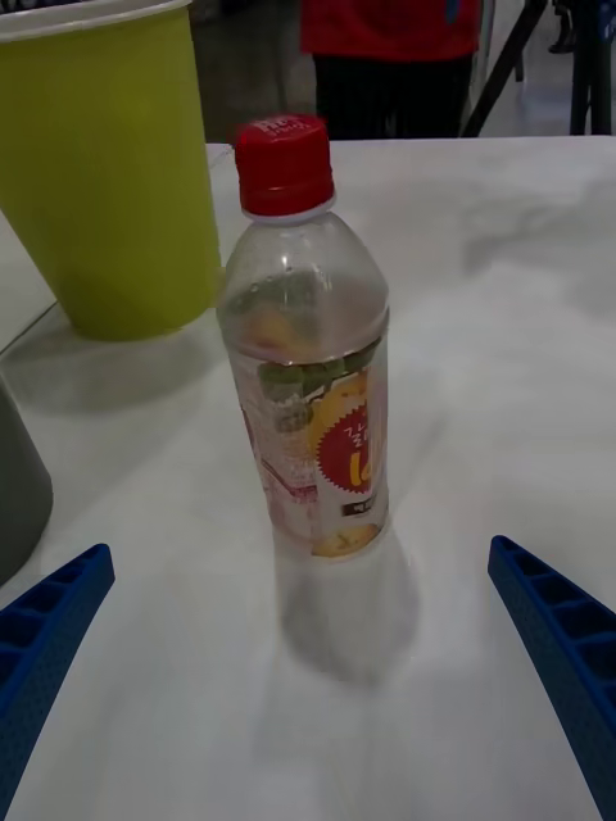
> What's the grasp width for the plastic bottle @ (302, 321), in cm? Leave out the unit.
6.1
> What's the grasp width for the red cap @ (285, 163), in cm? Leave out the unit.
2.8
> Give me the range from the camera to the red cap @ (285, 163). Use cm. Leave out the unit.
15.2
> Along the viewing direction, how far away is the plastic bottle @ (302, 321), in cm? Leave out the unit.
17.5
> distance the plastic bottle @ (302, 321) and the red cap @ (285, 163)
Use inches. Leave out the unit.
2.0
